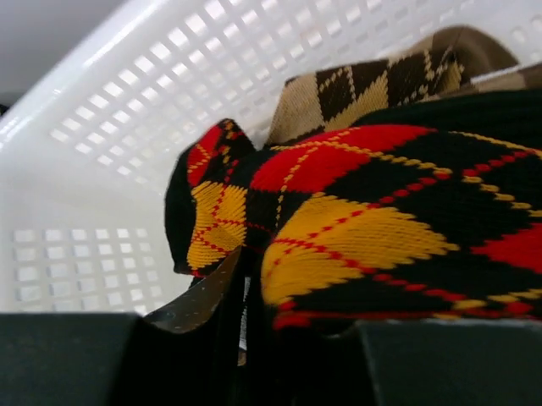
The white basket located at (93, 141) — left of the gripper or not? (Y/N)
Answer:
Y
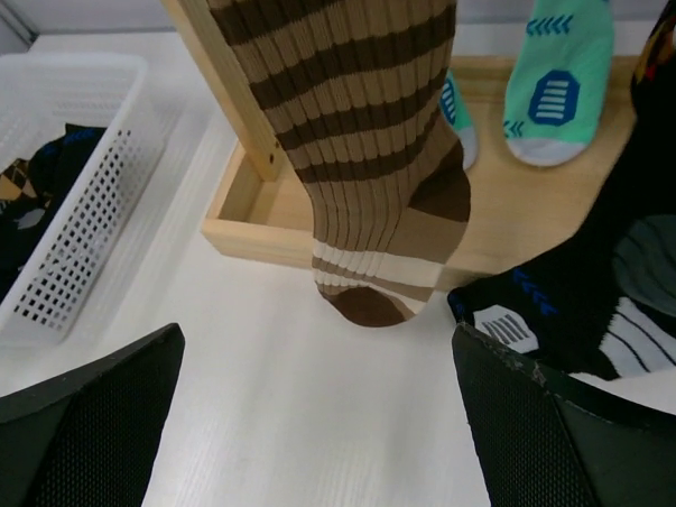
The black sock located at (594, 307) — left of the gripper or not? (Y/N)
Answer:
N
